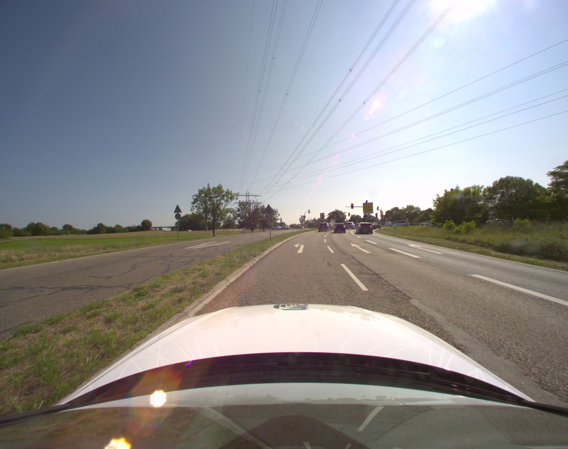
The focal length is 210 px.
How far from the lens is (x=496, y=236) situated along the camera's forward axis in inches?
511

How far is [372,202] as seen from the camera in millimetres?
53568

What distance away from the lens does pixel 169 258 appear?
383 inches

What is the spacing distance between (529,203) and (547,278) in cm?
4041

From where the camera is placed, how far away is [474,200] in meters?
34.0

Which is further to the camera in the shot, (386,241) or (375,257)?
(386,241)

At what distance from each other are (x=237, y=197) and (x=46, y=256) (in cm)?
2091

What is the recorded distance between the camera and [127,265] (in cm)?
816

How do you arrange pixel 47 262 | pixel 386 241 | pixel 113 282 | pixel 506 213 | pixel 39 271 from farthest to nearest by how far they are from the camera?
pixel 506 213 > pixel 386 241 > pixel 47 262 > pixel 39 271 > pixel 113 282

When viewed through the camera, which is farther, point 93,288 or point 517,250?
point 517,250

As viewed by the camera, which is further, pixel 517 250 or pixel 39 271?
pixel 517 250

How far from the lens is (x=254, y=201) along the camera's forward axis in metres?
41.5

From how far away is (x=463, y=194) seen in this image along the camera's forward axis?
113ft

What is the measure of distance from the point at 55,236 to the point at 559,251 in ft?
285

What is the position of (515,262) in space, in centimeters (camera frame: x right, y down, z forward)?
(840, 143, 784)

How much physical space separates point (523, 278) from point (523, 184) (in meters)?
41.2

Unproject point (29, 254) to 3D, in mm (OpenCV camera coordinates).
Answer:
(-12697, 1523, 10453)

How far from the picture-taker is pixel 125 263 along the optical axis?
8402 millimetres

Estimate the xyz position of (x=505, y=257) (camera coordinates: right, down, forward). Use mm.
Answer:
(9078, 1398, 8867)

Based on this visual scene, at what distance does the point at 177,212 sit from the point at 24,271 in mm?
12633

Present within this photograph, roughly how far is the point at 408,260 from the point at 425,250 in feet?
11.6

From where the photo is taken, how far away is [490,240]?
480 inches

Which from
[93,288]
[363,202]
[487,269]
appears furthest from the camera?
[363,202]
